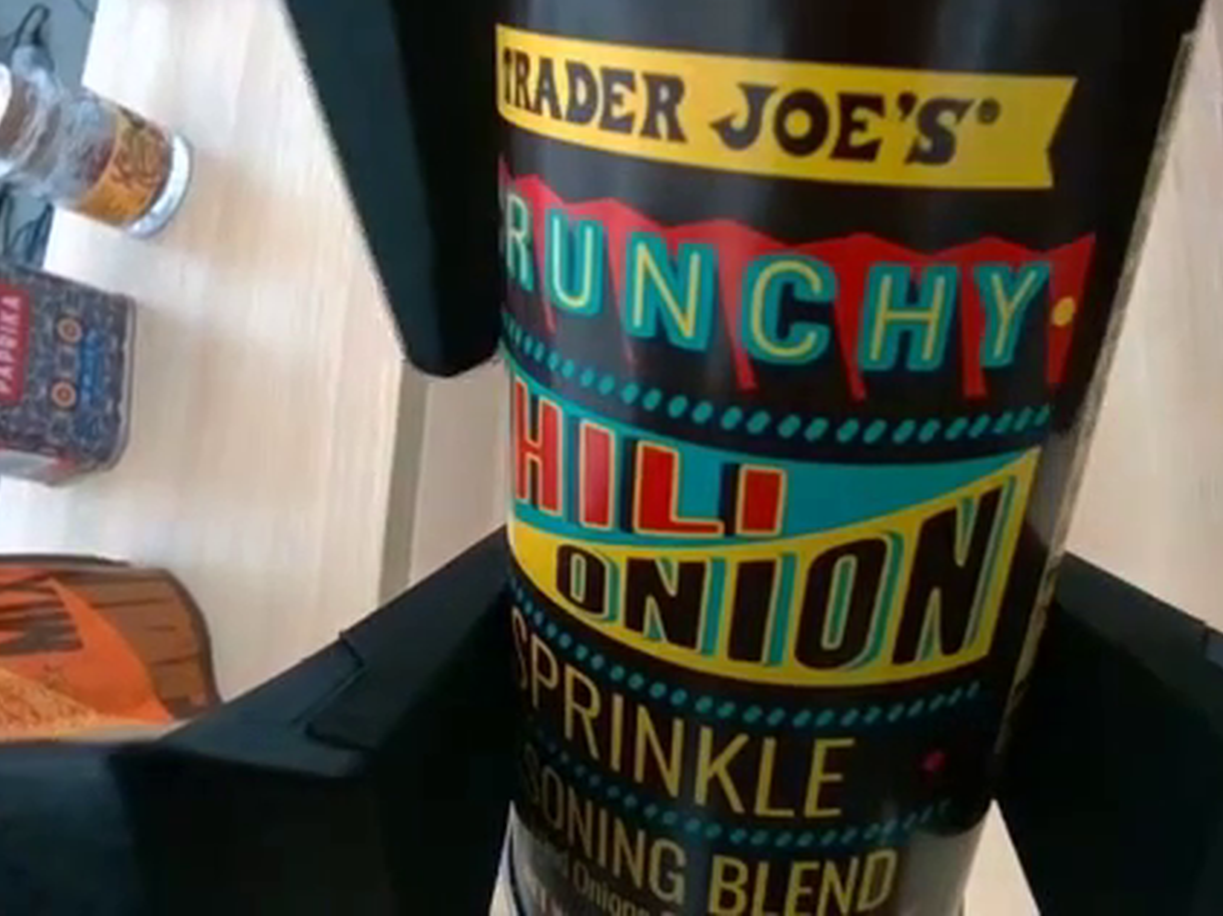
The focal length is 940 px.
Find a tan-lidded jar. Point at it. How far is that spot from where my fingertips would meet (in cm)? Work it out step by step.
Where the fingertips would meet: pixel (750, 567), depth ≈ 11.0 cm
Tan-lidded jar: pixel (59, 143), depth ≈ 30.2 cm
Ahead = object depth - fingertip depth = 30.2 - 11.0 = 19.2 cm
Right of the fingertips ≈ -20.6 cm
Down from the fingertips ≈ -10.3 cm
Straight-line distance = √(ahead² + right² + down²) = √(19.2² + (-20.6)² + (-10.3)²) = 30.0 cm
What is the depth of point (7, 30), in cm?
225.9
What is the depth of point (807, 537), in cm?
6.5
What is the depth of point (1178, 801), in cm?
6.4
